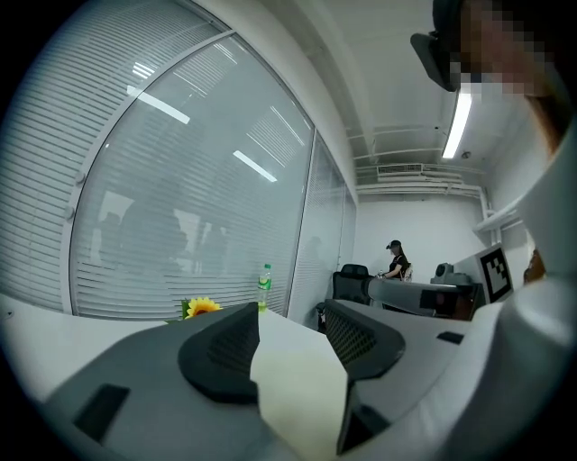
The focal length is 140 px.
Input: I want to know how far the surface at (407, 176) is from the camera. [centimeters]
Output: 211.4 cm.
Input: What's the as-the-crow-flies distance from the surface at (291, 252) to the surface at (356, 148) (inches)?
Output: 109.2 in.
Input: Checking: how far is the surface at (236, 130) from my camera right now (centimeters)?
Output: 52.4 cm.
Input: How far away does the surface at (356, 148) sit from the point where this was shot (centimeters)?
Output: 241.8 cm.
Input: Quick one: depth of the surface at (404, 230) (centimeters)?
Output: 237.4 cm.
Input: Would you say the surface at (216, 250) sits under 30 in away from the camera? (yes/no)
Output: Yes.
